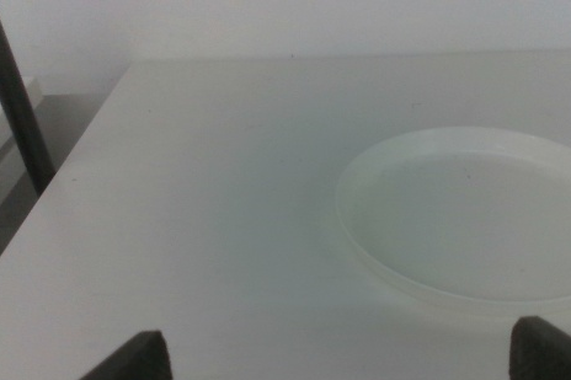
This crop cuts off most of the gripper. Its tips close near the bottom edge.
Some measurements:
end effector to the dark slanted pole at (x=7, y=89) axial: 28.9cm
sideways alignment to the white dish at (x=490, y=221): right by 10.4cm
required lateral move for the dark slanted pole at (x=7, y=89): left
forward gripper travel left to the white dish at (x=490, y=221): 24.2cm
